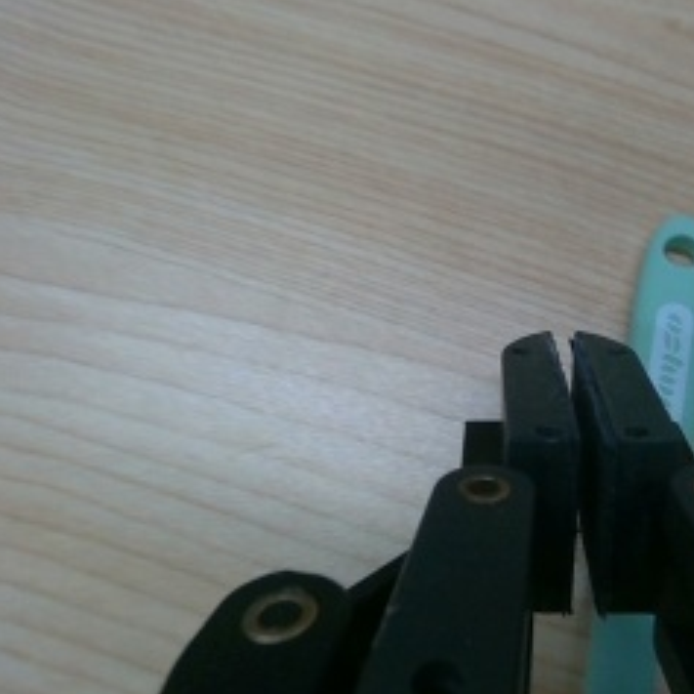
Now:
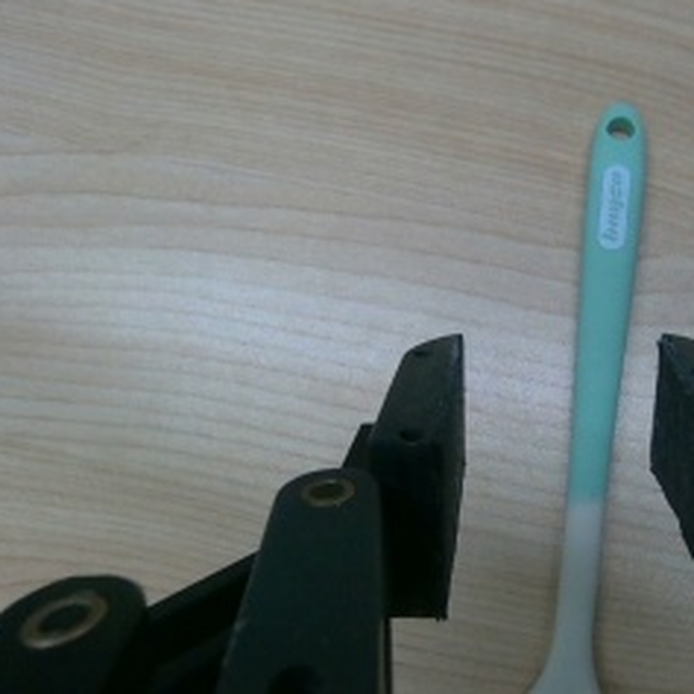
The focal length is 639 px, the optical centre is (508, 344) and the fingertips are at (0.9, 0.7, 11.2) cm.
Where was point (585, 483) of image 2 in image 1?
out of view
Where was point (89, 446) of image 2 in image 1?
out of view
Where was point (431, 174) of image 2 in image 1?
[412, 286]
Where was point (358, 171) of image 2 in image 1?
[312, 270]
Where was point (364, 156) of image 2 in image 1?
[323, 251]
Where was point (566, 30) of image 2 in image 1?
[614, 111]
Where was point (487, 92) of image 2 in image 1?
[501, 180]
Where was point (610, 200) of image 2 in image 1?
[664, 354]
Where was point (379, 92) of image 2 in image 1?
[354, 165]
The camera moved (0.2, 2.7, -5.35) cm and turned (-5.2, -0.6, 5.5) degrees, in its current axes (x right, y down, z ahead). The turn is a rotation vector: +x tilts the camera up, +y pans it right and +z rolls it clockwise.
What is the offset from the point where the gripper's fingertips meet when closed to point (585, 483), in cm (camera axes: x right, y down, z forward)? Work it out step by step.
In image 1: out of view, so can't triangulate
Depth ≈ 15.7 cm
Right of the camera = (x − centre x) × depth ÷ focal length = (585 − 508) × 15.7 ÷ 639 = 1.9 cm
Down from the camera = (y − centre y) × depth ÷ focal length = (483 − 344) × 15.7 ÷ 639 = 3.4 cm
From the fingertips = (right, down, depth) − fingertips = (1.9, 3.4, 15.7) − (0.9, 0.7, 11.2) = (1.0, 2.7, 4.5) cm
Between the fingers? no
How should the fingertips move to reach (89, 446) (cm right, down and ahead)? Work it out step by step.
In image 1: out of view, so can't triangulate
Depth ≈ 16.9 cm
Right of the camera = (x − centre x) × depth ÷ focal length = (89 − 508) × 16.9 ÷ 639 = -11.1 cm
Down from the camera = (y − centre y) × depth ÷ focal length = (446 − 344) × 16.9 ÷ 639 = 2.7 cm
From the fingertips = (right, down, depth) − fingertips = (-11.1, 2.7, 16.9) − (0.9, 0.7, 11.2) = (-12.0, 2.0, 5.7) cm
Between the fingers? no
